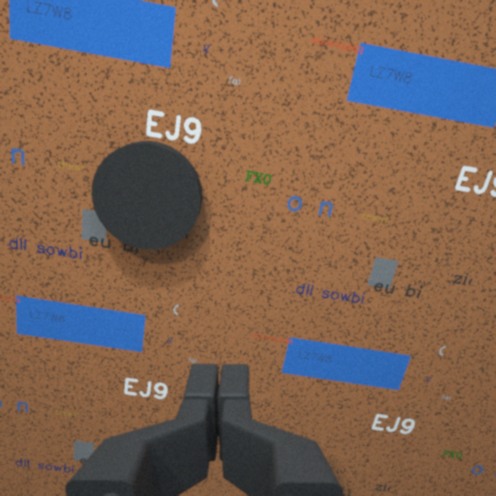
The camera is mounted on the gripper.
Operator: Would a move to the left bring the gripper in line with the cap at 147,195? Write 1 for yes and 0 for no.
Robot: 1
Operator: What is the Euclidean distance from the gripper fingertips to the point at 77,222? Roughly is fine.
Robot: Approximately 15 cm
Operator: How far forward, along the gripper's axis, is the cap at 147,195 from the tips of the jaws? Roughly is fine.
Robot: Approximately 11 cm
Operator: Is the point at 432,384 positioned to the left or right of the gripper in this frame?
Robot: Right
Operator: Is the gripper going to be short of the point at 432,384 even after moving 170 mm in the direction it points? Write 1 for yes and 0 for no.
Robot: 0
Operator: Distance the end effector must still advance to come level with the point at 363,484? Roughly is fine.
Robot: Approximately 13 cm
